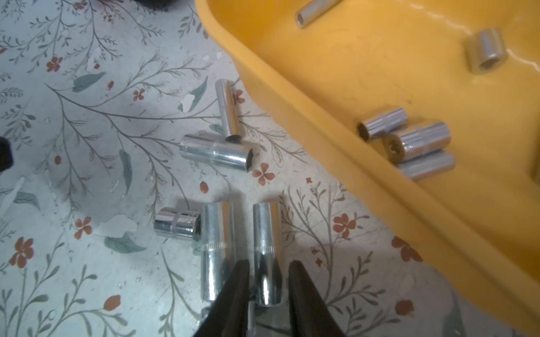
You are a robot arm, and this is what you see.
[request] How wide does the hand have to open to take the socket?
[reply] 1.5cm.
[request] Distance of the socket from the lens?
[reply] 10.9cm.
